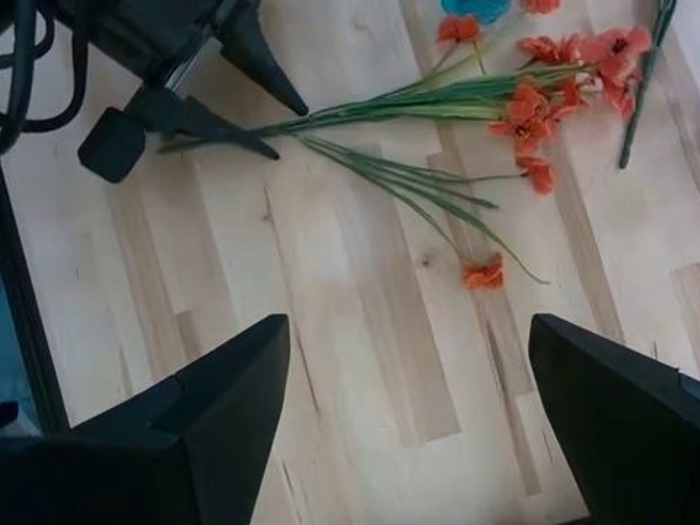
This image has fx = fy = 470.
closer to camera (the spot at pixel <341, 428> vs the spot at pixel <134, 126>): the spot at pixel <134, 126>
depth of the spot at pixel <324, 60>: 34.8 cm
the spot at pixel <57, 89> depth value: 36.3 cm
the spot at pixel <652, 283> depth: 32.6 cm
